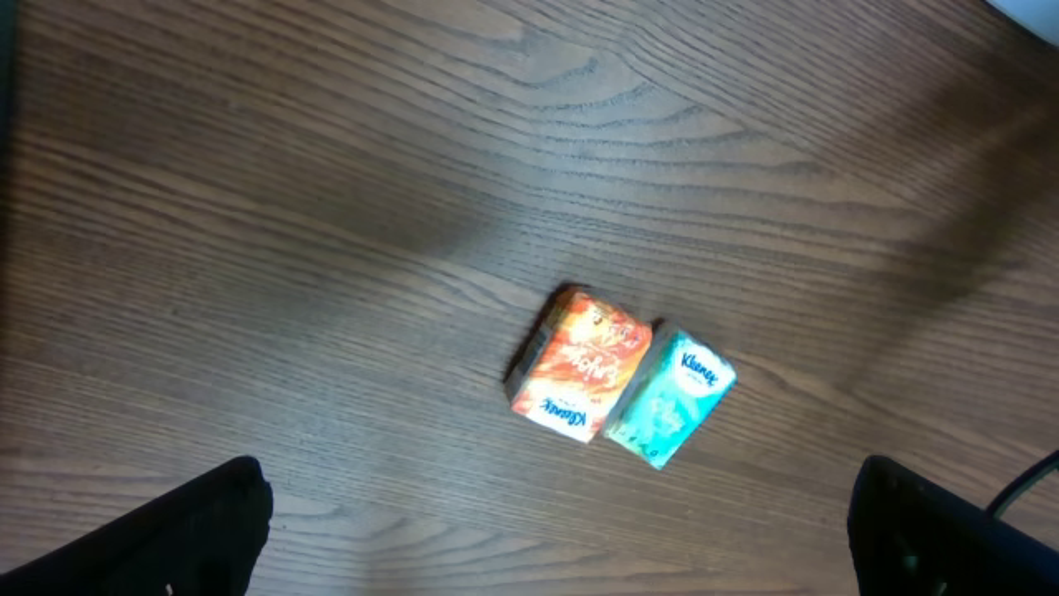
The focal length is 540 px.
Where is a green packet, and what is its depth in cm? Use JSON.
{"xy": [682, 383], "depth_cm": 29.9}
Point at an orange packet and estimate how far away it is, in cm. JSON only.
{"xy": [571, 373], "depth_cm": 28.7}
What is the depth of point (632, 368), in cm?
29.3
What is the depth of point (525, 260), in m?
0.291
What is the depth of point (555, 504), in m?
0.347
